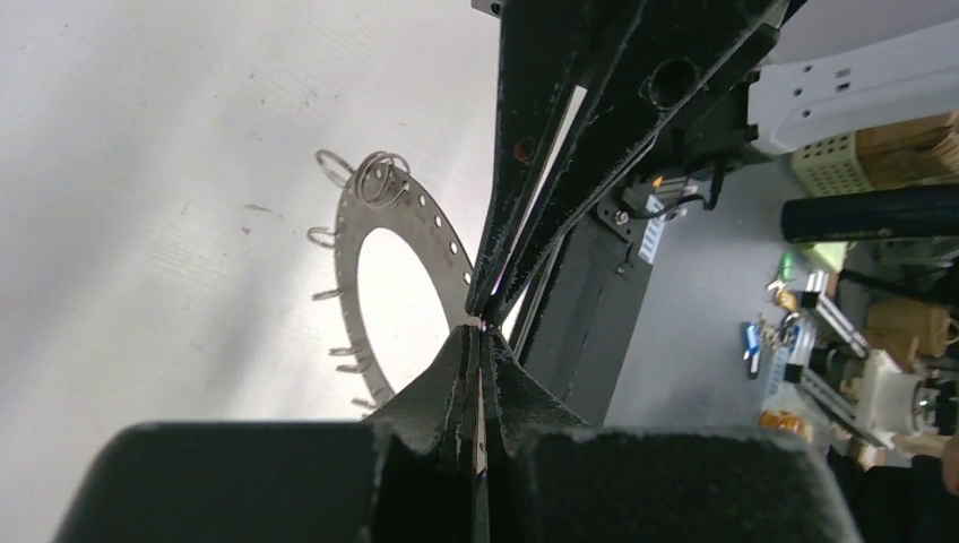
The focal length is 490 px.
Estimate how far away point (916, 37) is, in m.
0.33
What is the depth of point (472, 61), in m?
0.42
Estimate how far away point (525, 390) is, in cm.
9.2
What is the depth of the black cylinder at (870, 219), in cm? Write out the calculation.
Physical span ≈ 6.4 cm
Endpoints: (869, 193), (871, 239)
Span in the image = √((871 − 869)² + (239 − 193)²) = 46 px
Distance = focal length × physical span ÷ span in the image = 490 × 6.4 ÷ 46 = 68.2 cm
